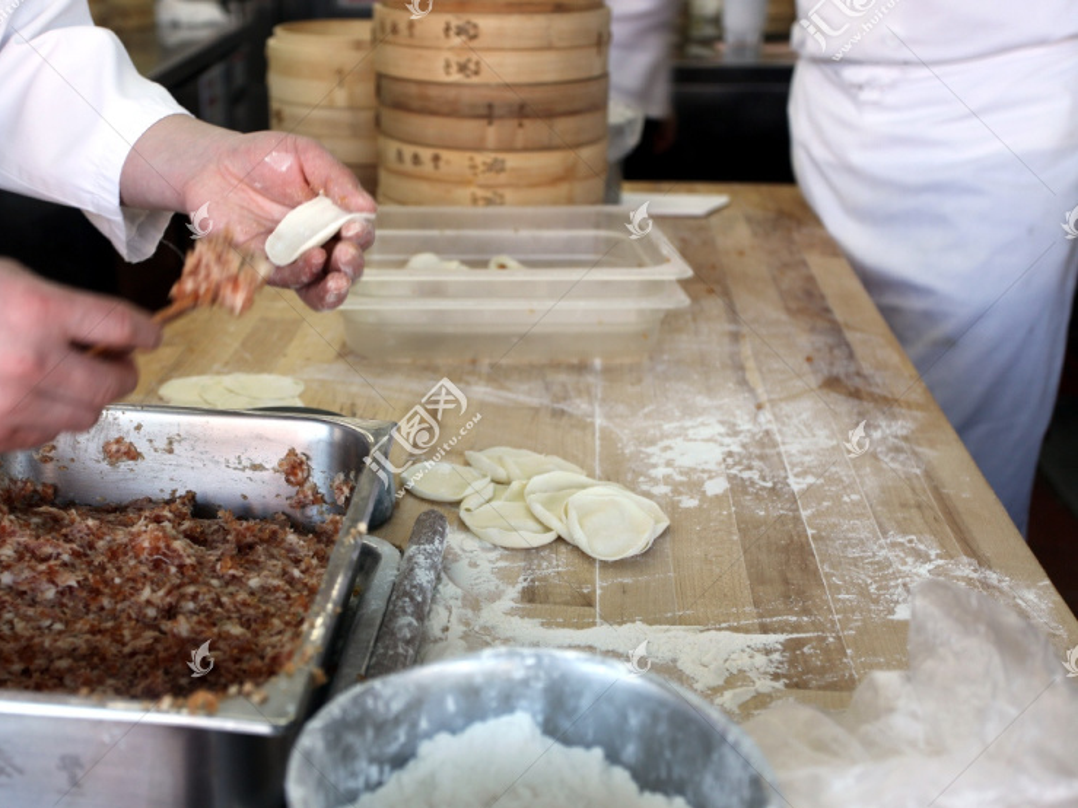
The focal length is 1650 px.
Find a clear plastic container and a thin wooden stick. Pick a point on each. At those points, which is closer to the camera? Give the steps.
Clear plastic container: at (515, 305), depth ≈ 133.9 cm
Thin wooden stick: at (180, 305), depth ≈ 103.6 cm
Comparison: 103.6 < 133.9
Closer to the camera: thin wooden stick
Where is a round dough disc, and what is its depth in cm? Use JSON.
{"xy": [517, 463], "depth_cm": 118.7}
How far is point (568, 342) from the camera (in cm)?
136.4
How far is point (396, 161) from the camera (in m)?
1.585
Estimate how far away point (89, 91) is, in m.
1.154
